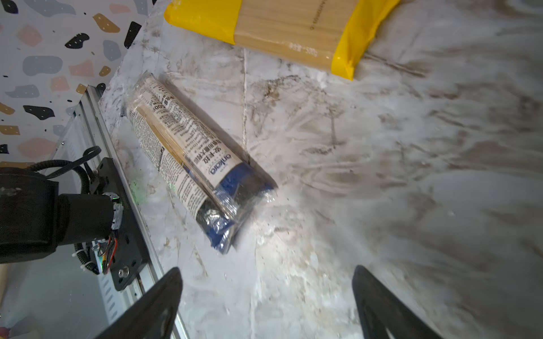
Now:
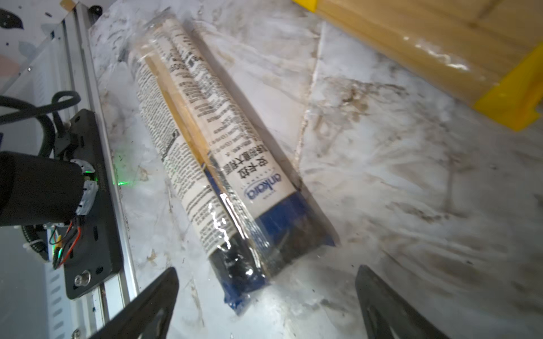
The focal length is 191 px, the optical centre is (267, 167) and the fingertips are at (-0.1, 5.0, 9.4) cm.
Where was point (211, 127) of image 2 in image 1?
[183, 138]
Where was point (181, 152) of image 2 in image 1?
[167, 159]
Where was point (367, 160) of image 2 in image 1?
[284, 128]
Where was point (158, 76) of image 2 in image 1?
[146, 117]
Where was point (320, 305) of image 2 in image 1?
[273, 232]
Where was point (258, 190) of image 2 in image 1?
[216, 167]
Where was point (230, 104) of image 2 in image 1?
[194, 120]
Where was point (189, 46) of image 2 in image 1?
[163, 92]
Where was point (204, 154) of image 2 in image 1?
[181, 156]
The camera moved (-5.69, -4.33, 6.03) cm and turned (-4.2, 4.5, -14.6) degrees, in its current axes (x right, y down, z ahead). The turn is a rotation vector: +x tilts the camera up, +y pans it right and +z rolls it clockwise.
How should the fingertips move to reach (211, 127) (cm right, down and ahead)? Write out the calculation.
Match in image 1: (183, 138)
Lens distortion: small
With the camera's turn undone = (183, 138) rotated by (4.2, -4.5, 14.6) degrees = (175, 99)
Shift in x = 175 − 211 = -36 px
Pixels from centre = 175 − 267 = -92 px
Depth = (focal length × move right − pixels from centre × move ahead) / shift = (191 × (-5.69) − (-92) × 6.03) / (-36) = (-1086.79 − (-554.76)) / (-36) = -532.03 / (-36) = 14.8 cm
Right of the camera ≈ -4.4 cm
Down from the camera ≈ -2.9 cm
From the fingertips = (right, down, depth) − fingertips = (-4.4, -2.9, 14.8) − (-0.1, 5.0, 9.4) = (-4.3, -7.9, 5.4) cm
Would the fingertips close on that exact spot? no
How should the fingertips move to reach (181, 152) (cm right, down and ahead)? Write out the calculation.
Match in image 1: (167, 159)
Lens distortion: small
With the camera's turn undone = (167, 159) rotated by (4.2, -4.5, 14.6) degrees = (153, 116)
Shift in y = 116 − 152 = -36 px
Pixels from centre = 116 − 167 = -51 px
Depth = (focal length × move down − pixels from centre × move ahead) / shift = (191 × (-4.33) − (-51) × 6.03) / (-36) = (-827.03 − (-307.53)) / (-36) = -519.5 / (-36) = 14.4 cm
Right of the camera = (x − centre x) × depth / focal length = (181 − 267) × 14.4 / 191 = -6.5 cm
Down from the camera = (y − centre y) × depth / focal length = (152 − 167) × 14.4 / 191 = -1.1 cm
From the fingertips = (right, down, depth) − fingertips = (-6.5, -1.1, 14.4) − (-0.1, 5.0, 9.4) = (-6.4, -6.1, 5.0) cm
Would the fingertips close on that exact spot? no
